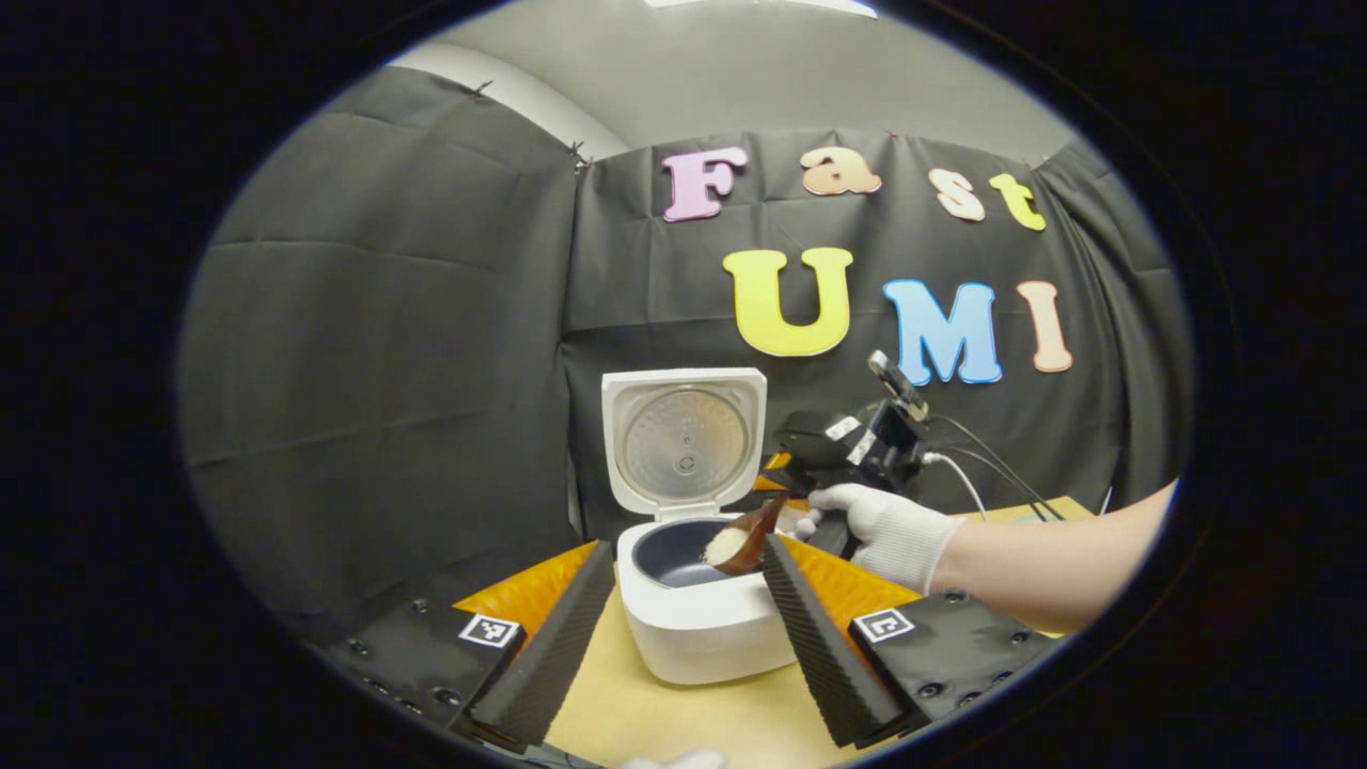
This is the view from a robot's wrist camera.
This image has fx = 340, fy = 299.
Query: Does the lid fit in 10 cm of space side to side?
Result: no
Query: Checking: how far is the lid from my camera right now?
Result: around 51 cm
